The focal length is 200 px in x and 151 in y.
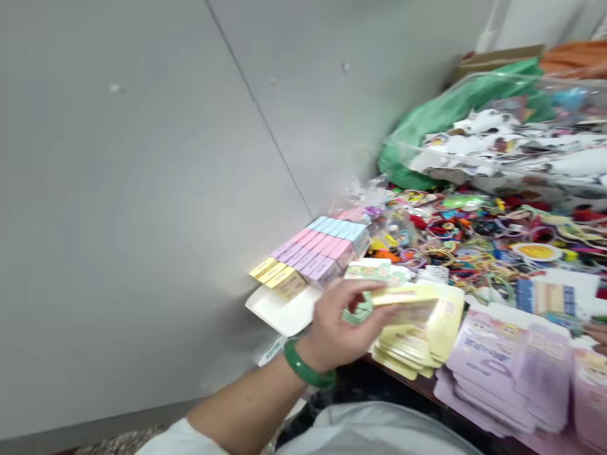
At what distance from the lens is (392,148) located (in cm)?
59.9

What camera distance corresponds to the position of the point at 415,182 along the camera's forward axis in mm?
576

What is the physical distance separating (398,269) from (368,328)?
0.764 ft

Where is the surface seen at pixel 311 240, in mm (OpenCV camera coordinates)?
(22, 42, 459)

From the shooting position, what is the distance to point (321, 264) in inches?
15.37

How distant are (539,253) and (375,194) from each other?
0.37 metres

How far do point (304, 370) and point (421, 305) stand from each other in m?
0.15

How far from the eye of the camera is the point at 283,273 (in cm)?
40.2

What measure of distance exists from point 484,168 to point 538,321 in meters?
0.38

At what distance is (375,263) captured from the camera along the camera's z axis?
407 mm

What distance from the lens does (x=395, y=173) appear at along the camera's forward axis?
61.4cm

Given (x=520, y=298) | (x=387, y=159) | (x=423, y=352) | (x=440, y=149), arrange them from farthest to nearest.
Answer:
(x=387, y=159)
(x=440, y=149)
(x=520, y=298)
(x=423, y=352)

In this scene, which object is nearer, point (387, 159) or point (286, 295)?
point (286, 295)

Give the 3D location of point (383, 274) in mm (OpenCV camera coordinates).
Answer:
(157, 123, 375)

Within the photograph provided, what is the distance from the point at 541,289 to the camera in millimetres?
285

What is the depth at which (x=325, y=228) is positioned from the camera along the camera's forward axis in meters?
0.48

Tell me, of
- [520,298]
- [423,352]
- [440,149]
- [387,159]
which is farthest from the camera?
[387,159]

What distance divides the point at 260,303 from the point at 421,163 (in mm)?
596

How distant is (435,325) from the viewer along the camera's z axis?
27.7cm

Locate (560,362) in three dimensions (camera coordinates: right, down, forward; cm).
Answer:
(31.4, 21.9, 21.6)

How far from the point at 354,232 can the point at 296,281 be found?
191mm
